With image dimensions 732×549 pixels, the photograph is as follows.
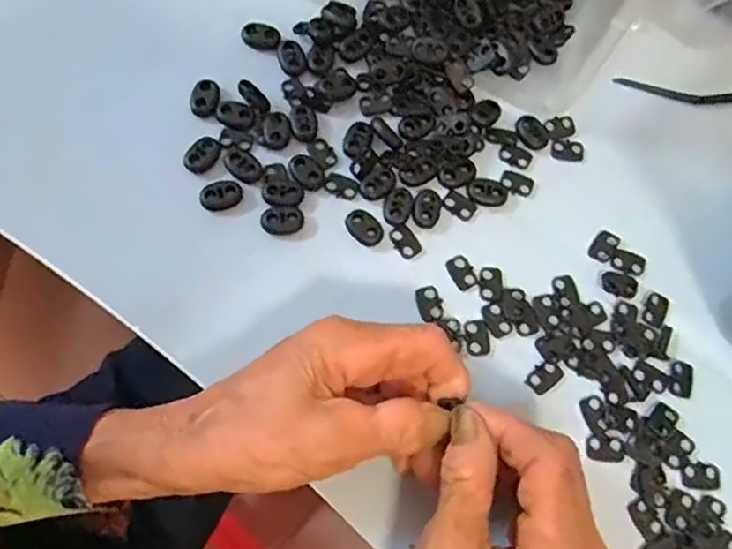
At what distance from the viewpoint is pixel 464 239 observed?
34.2cm

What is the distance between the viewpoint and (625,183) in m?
0.36

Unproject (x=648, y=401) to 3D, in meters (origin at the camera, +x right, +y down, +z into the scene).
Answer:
(0.142, 0.063, 0.319)

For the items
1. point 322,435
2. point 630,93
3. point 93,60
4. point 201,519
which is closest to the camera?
point 322,435

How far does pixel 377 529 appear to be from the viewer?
11.77 inches

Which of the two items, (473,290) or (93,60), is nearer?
(473,290)

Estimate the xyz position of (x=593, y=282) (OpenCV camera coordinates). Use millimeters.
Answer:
(121, 4, 338)

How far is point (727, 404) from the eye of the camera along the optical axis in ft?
1.05

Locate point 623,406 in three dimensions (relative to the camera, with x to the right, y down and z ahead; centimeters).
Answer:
(12.9, 6.6, 31.7)

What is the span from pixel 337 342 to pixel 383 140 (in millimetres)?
142

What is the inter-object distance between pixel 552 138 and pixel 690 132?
0.271 ft

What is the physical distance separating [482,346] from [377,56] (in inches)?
6.87

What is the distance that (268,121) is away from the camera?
1.151 ft

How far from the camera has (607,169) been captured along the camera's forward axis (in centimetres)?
36.1

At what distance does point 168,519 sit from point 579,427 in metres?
0.30

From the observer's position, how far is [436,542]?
0.24m

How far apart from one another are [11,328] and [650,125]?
931mm

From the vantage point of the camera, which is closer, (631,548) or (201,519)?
(631,548)

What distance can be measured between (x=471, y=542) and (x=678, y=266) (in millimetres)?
197

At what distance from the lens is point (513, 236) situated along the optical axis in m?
0.34

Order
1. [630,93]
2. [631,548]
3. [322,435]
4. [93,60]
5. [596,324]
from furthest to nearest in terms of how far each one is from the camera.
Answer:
1. [93,60]
2. [630,93]
3. [596,324]
4. [631,548]
5. [322,435]

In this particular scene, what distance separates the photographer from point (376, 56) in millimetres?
365

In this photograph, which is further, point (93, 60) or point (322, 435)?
point (93, 60)
